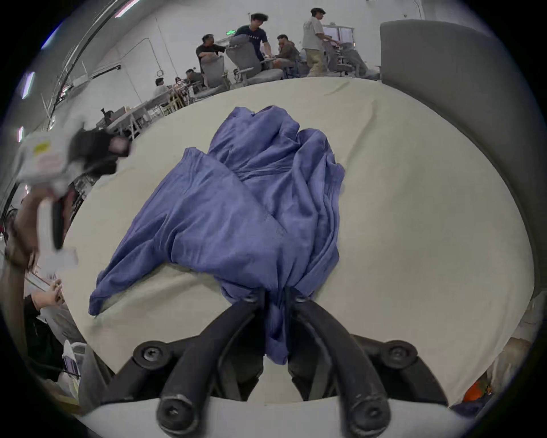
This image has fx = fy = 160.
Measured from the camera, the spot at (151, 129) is 860 millimetres away.
